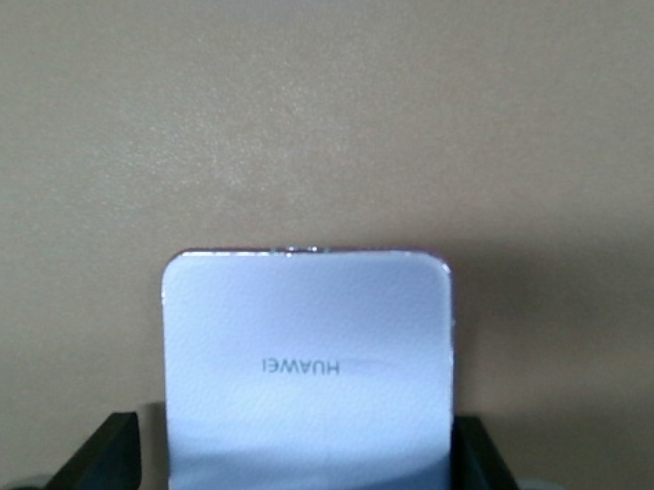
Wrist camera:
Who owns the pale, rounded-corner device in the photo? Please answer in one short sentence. The photo does not show who owns the device, so I cannot tell.
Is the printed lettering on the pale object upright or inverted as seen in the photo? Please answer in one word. Inverted
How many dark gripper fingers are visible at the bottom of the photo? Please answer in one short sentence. There are two dark gripper fingers visible.
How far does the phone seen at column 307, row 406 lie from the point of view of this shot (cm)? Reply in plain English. Depth: 13.4 centimetres.
